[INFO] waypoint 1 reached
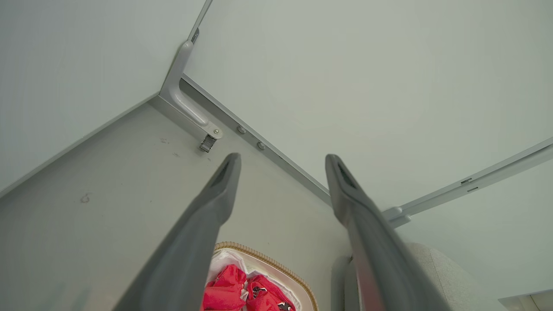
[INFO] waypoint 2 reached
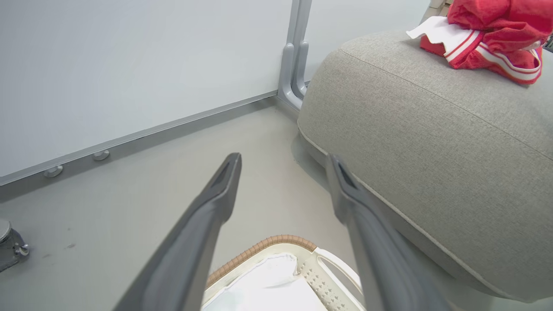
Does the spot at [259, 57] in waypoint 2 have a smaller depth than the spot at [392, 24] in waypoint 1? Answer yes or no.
No
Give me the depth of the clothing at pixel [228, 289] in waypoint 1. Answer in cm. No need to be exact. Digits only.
36
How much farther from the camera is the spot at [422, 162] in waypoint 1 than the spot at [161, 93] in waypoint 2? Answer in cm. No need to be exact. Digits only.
20
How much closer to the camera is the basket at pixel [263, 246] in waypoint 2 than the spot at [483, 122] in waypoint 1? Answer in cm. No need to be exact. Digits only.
28
